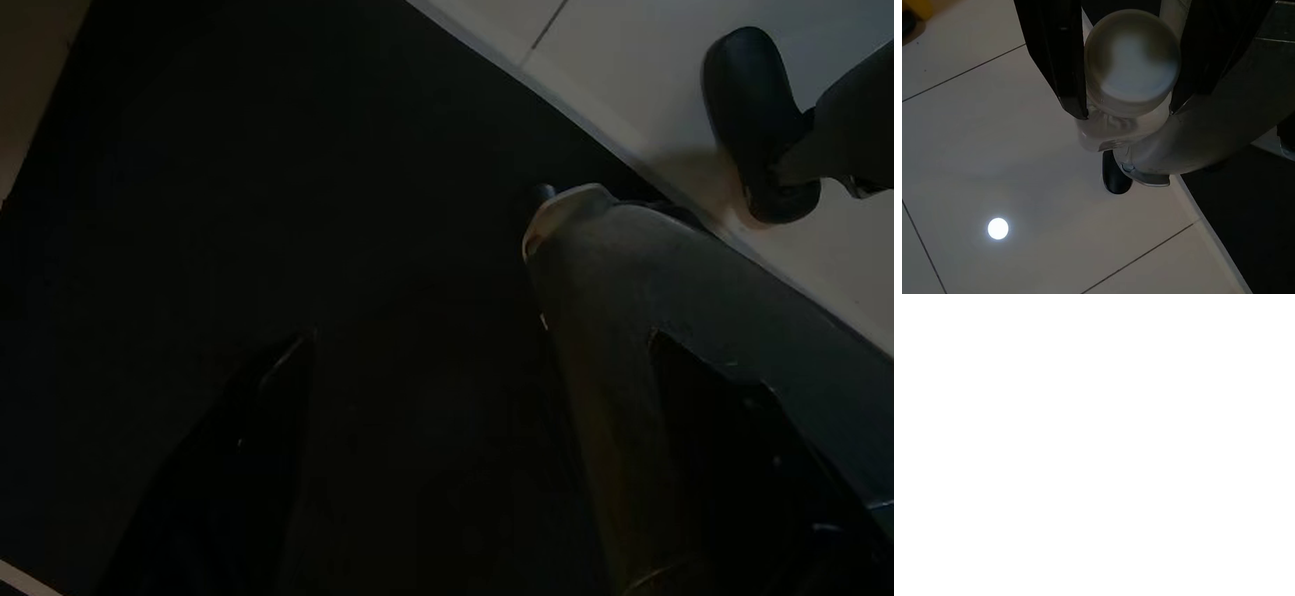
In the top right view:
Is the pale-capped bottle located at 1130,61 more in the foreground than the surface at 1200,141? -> Yes.
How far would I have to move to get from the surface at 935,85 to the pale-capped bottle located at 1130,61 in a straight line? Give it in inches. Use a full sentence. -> The vector from the surface at 935,85 to the pale-capped bottle located at 1130,61 has a length of 26.7 inches.
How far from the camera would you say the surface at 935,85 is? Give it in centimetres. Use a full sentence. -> The distance between the lens and the surface at 935,85 is 62.8 centimetres.
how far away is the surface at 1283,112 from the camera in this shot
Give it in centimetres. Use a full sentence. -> Measured from the camera, the surface at 1283,112 is 14.2 centimetres away.
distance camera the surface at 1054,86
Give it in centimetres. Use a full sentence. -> The range from the camera to the surface at 1054,86 is 8.4 centimetres.
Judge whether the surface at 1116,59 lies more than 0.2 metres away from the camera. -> No.
